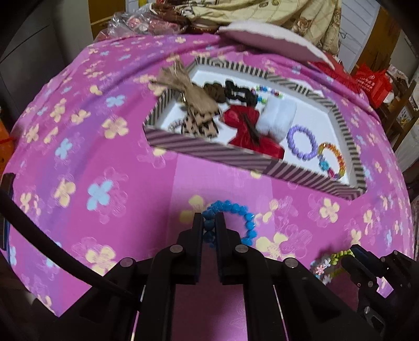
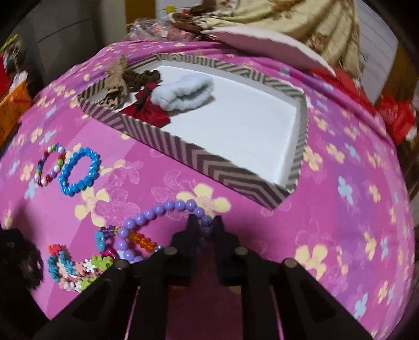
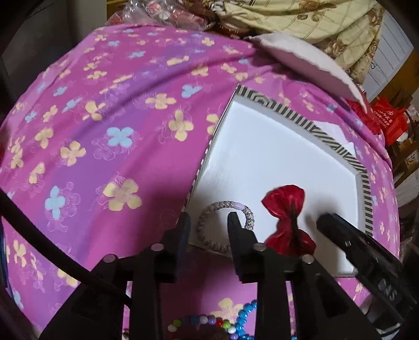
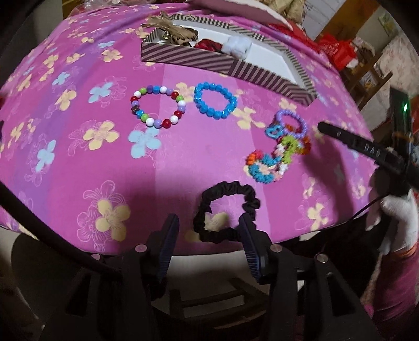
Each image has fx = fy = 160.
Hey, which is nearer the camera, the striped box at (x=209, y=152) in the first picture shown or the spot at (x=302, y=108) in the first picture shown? The striped box at (x=209, y=152) in the first picture shown
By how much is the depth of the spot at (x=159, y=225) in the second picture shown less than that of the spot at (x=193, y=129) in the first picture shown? 7.0 centimeters
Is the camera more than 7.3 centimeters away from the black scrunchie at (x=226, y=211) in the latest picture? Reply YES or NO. YES
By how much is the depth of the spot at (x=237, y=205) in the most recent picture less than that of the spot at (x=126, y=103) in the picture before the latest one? 3.9 centimeters
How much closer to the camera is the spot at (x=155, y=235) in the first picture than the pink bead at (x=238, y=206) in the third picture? 2.8 centimeters
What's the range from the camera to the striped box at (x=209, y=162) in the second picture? ~12.9 centimeters
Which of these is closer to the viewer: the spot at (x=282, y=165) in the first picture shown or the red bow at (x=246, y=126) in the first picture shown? The spot at (x=282, y=165) in the first picture shown
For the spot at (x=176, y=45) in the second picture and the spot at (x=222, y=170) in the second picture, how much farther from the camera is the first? ~33.2 centimeters
